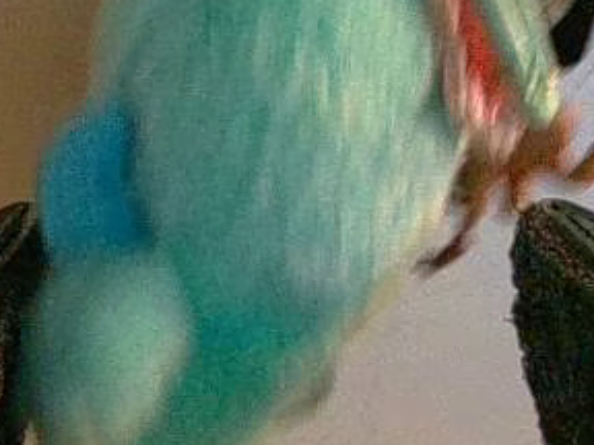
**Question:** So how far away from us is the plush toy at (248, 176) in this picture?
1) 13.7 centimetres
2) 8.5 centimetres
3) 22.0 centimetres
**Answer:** 2

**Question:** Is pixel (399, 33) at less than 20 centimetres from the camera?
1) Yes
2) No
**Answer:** 1

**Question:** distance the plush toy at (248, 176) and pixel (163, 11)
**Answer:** 2.1 centimetres

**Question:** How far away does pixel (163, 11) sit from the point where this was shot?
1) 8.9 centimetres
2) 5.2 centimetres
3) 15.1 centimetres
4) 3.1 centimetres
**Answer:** 1

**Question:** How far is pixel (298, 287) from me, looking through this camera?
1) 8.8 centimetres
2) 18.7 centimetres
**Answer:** 1

